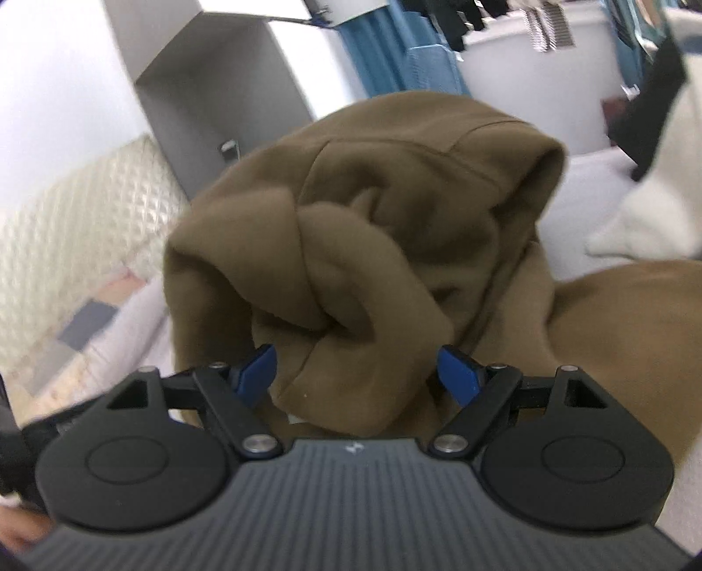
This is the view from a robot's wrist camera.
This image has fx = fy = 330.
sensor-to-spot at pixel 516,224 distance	18.7 centimetres
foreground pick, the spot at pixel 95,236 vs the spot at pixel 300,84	the spot at pixel 95,236
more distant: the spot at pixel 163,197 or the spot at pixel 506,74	the spot at pixel 506,74
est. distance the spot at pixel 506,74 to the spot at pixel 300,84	127.2 centimetres
